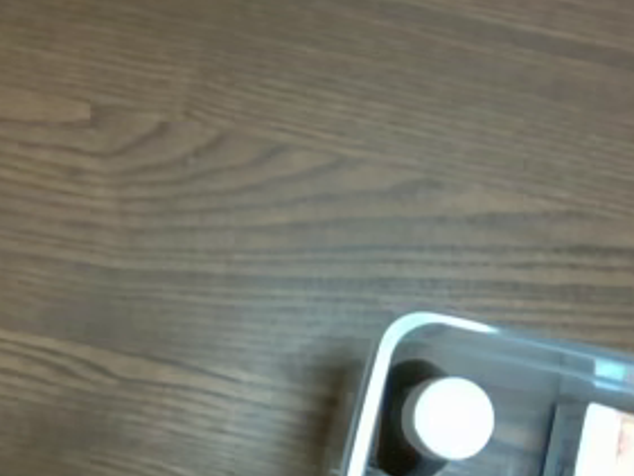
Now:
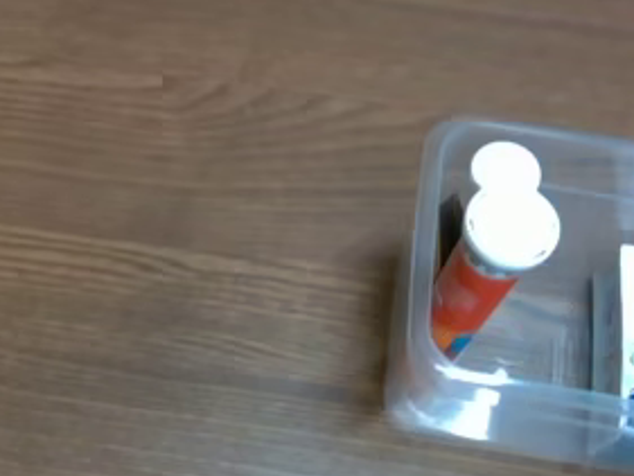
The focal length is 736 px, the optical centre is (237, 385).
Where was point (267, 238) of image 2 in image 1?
[201, 338]
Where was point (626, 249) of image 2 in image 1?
[593, 408]
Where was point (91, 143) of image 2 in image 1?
[2, 200]
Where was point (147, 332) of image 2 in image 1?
[62, 451]
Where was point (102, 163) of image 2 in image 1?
[15, 230]
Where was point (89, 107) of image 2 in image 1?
[0, 147]
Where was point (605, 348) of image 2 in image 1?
out of view
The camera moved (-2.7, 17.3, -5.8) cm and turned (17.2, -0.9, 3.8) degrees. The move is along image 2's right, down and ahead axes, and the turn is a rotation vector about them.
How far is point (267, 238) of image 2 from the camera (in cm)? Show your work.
Same point in image 1: (201, 338)
Lens distortion: small
Corrected for the turn = (201, 338) rotated by (-17.2, 0.9, -3.8) degrees = (216, 564)
Shift in y = 564 - 238 = 326 px
Pixels from centre = 564 - 385 = 179 px
Depth = (focal length * move down - pixels from centre * move ahead) / shift = (736 * 17.3 - 179 * (-5.8)) / 326 = (12732.8 - (-1038.2)) / 326 = 13771 / 326 = 42.2 cm
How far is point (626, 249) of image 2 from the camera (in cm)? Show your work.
Same point in image 1: (593, 408)
Lens distortion: small
Corrected for the turn = (593, 408) rotated by (-17.2, 0.9, -3.8) degrees = (635, 613)
Shift in y = 613 - 249 = 364 px
Pixels from centre = 613 - 385 = 228 px
Depth = (focal length * move down - pixels from centre * move ahead) / shift = (736 * 17.3 - 228 * (-5.8)) / 364 = (12732.8 - (-1322.4)) / 364 = 14055.2 / 364 = 38.6 cm
